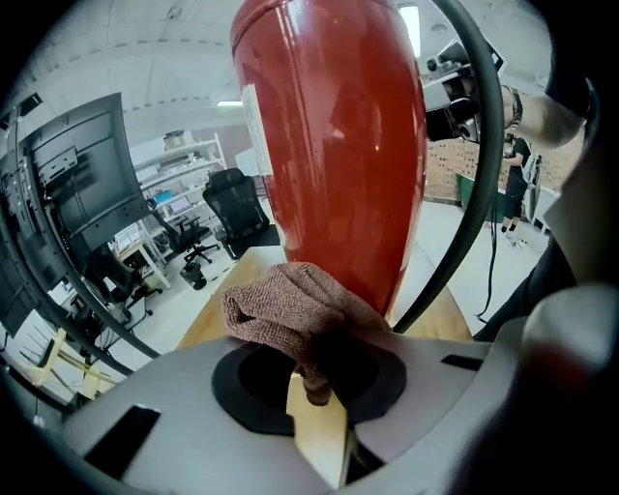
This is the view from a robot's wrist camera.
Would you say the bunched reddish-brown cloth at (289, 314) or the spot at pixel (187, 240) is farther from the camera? That's the spot at pixel (187, 240).
